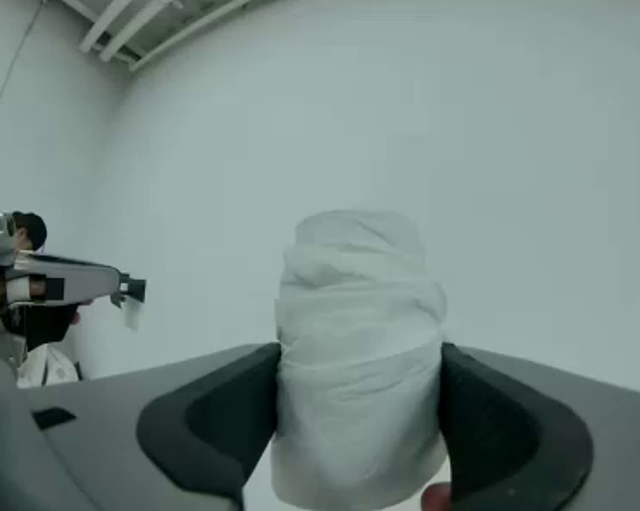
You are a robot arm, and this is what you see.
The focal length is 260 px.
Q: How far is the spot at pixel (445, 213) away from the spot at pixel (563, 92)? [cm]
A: 44.1 centimetres
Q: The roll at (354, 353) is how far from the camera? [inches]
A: 3.8 inches
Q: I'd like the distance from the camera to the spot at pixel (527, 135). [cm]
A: 43.4 centimetres
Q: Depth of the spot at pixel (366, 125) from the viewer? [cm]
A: 63.0 centimetres
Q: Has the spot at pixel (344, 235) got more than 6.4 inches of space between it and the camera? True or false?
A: False
